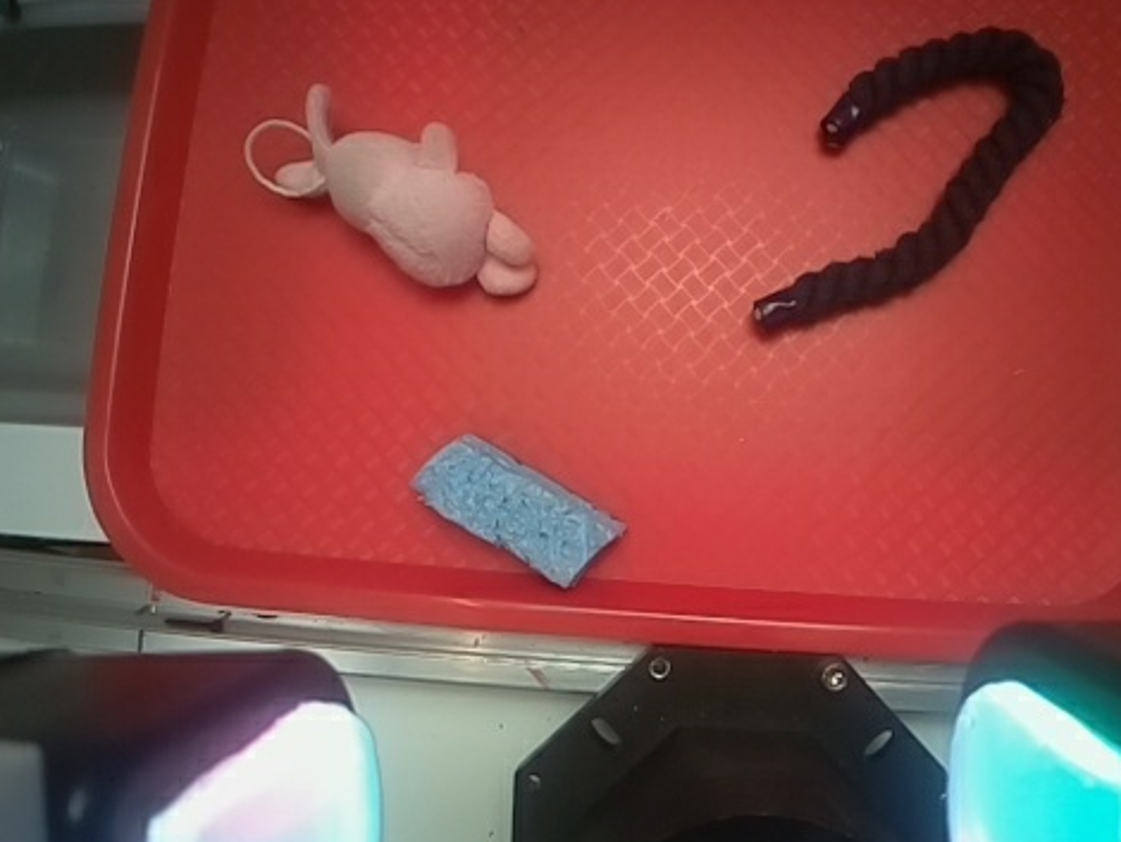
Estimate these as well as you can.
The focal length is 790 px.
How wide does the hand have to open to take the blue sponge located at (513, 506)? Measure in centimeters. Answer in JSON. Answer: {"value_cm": 2.9}
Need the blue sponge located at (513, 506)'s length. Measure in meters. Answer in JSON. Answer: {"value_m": 0.068}
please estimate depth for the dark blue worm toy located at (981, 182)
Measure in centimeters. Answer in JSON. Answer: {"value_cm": 29.3}
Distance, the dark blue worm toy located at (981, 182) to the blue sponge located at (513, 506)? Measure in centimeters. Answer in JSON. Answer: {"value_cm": 21.1}
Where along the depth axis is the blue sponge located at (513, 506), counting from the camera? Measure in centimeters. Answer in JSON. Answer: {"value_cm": 27.6}
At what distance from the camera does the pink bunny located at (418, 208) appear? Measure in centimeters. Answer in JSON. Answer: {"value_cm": 26.7}
